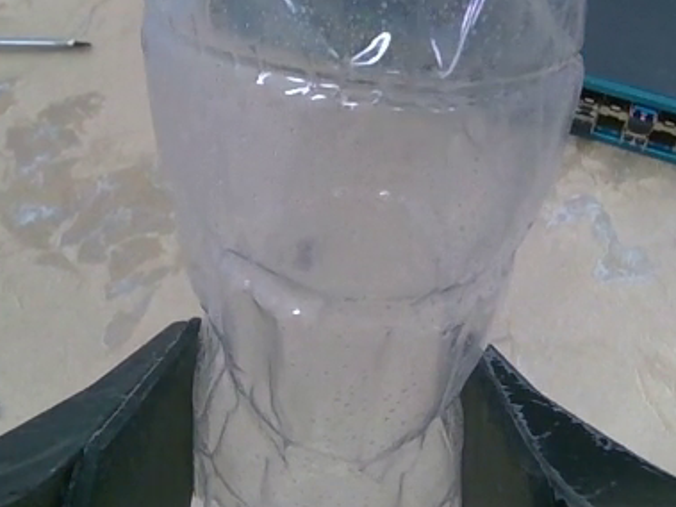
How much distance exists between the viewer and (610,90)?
38.7 centimetres

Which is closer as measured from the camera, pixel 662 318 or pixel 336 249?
pixel 336 249

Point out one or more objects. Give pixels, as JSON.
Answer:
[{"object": "clear bottle", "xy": [361, 197]}]

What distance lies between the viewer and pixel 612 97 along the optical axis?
39.5 centimetres

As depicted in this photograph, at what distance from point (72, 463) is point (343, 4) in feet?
0.184

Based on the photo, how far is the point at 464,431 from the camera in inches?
4.69

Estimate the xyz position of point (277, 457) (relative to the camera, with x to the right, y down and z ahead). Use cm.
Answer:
(-0.8, 2.7, 10.3)

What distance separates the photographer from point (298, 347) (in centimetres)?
9.1

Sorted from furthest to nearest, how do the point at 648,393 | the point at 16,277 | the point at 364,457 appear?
1. the point at 16,277
2. the point at 648,393
3. the point at 364,457

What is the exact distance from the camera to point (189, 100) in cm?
8.5

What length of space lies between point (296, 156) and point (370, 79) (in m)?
0.011

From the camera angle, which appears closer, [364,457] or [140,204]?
[364,457]

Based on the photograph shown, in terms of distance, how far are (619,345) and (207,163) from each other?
311 millimetres

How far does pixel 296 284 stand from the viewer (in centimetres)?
8.7

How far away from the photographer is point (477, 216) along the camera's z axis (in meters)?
0.085

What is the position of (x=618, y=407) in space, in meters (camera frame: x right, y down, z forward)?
(0.124, 0.068, 0.339)

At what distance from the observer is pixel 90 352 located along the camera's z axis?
14.32 inches
